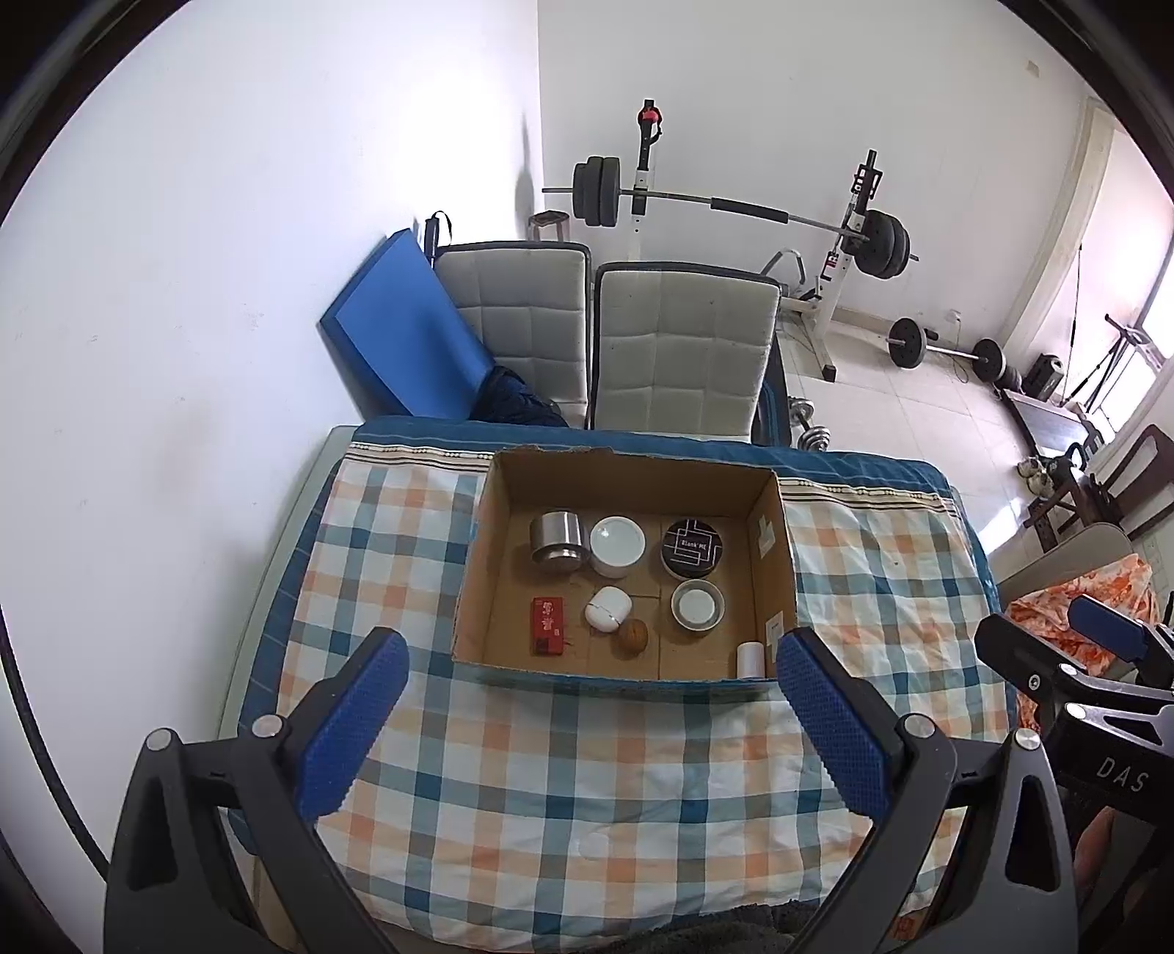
In three-dimensional space, how far apart are the walnut @ (633,635) and the steel tin @ (558,540) in inches? Format: JSON
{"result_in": 5.3}
Okay, the blue mat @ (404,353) versus the red box @ (547,624): which one's closer to the camera? Format: JSON
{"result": "red box"}
Depth check: which is nearer the camera, the black round tin @ (692,547) or the small white cylinder? Format: JSON
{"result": "small white cylinder"}
What's the spatial distance between the white round jar @ (618,545) and the cardboard box @ (771,507) in inches? Format: JSON
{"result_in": 7.4}
Tell me the width of the steel tin @ (558,540) in the real world. Give it in inches. Format: JSON
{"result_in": 2.3}
The white round jar — how wide is it in reality in inches? Format: JSON
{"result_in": 2.9}
